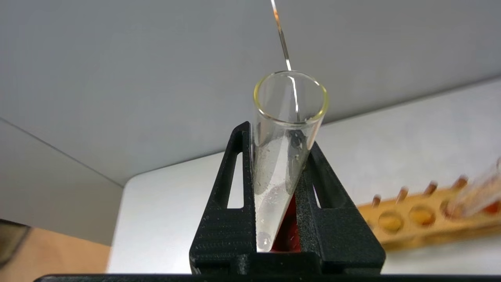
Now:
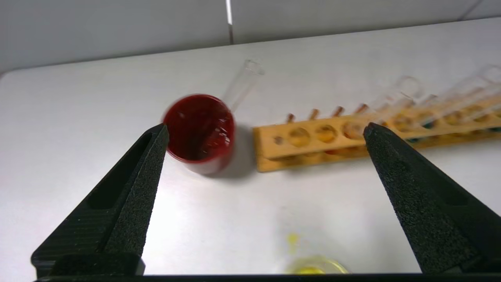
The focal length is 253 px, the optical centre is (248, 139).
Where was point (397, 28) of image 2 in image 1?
[482, 85]
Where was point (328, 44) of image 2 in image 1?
[403, 116]
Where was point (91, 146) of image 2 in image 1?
[191, 235]
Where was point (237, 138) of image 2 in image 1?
hidden
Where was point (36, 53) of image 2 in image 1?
[153, 159]
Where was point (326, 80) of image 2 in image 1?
[409, 151]
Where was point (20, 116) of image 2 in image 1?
[140, 211]
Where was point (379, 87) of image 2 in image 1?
[477, 153]
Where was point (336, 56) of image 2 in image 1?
[415, 126]
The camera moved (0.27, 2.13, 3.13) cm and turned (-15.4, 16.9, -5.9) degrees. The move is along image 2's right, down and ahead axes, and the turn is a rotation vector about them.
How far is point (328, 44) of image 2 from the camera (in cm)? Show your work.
Same point in image 1: (403, 116)
Lens distortion: small
Without the rotation = (403, 116) rotated by (15.4, -16.9, 5.9) degrees = (323, 63)
Parallax in y = 63 - 44 = 19 px
Pixels from centre = 63 - 139 = -76 px
Depth = (focal length * move down - pixels from centre * move ahead) / parallax = (253 * 2.13 - (-76) * 3.13) / 19 = (538.89 - (-237.88)) / 19 = 776.77 / 19 = 40.9 cm
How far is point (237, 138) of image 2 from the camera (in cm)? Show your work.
Same point in image 1: hidden, so can't triangulate
Depth ≈ 36.4 cm
